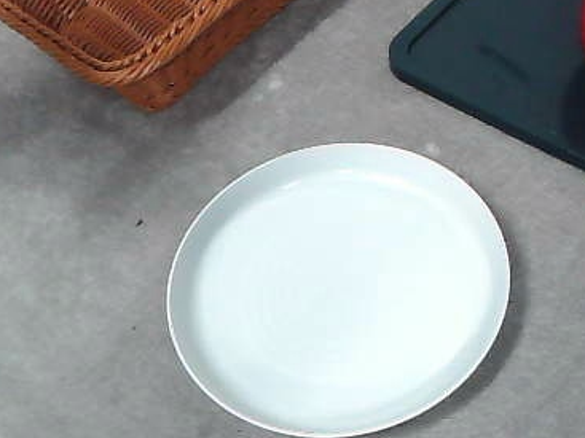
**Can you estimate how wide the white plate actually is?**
18 centimetres

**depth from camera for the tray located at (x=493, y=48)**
46 centimetres

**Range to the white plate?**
40 centimetres

